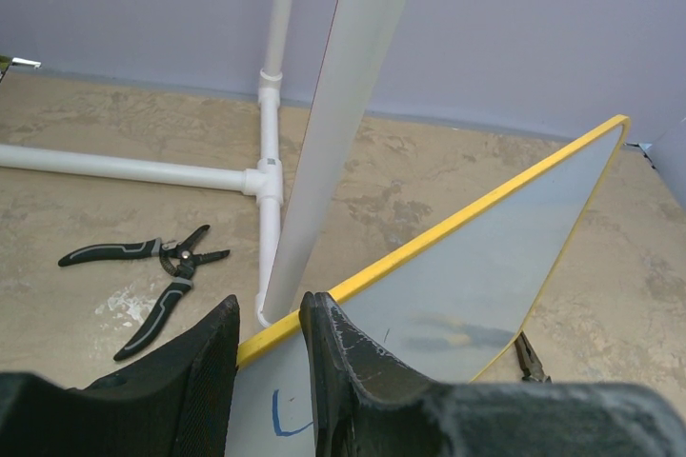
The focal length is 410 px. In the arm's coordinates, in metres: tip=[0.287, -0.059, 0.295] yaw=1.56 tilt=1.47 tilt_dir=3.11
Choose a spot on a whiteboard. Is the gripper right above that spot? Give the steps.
Whiteboard: at (473, 257)
Spot straight below the gripper: (230, 436)
Gap right in the picture: about 0.115 m
Gap up in the picture: about 0.057 m
Picture right, in the arm's axes = (cos(yaw), sin(yaw)) = (cos(1.56), sin(1.56)) = (0.011, 1.000)
Picture up, in the arm's axes = (-sin(yaw), cos(yaw)) = (-1.000, 0.011)
Move = gap right * picture right + gap up * picture up = 0.115 * (0.011, 1.000) + 0.057 * (-1.000, 0.011) = (-0.056, 0.116) m
Target = tip + move = (0.287, -0.059) + (-0.056, 0.116) = (0.231, 0.057) m
Length of the move = sqrt((-0.056)^2 + 0.116^2) = 0.129 m
Lined up (within 0.02 m)? 0.129 >= 0.02, so no
